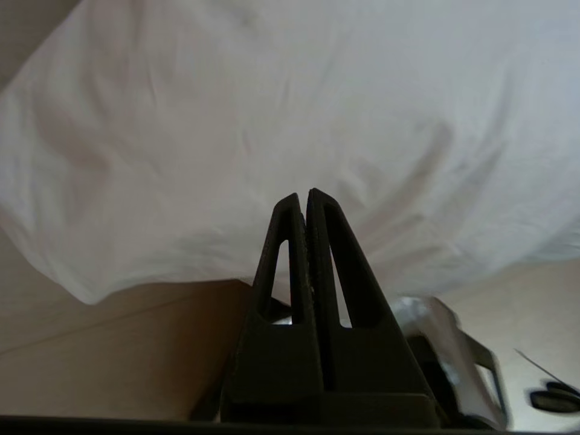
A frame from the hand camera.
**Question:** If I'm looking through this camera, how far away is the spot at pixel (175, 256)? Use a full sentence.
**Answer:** In camera coordinates, the spot at pixel (175, 256) has a depth of 10.8 inches.

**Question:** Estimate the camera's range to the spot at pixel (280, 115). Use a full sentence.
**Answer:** Measured from the camera, the spot at pixel (280, 115) is 8.7 inches away.

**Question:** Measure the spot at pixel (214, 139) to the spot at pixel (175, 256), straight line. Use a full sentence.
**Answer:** The actual distance between the spot at pixel (214, 139) and the spot at pixel (175, 256) is close to 3.7 inches.

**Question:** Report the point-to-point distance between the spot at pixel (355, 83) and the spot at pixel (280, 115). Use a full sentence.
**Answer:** The actual distance between the spot at pixel (355, 83) and the spot at pixel (280, 115) is close to 1.7 inches.

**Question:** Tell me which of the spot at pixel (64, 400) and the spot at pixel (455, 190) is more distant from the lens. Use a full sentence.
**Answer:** Seen from the camera, of the spot at pixel (64, 400) and the spot at pixel (455, 190) the further one is the spot at pixel (64, 400).

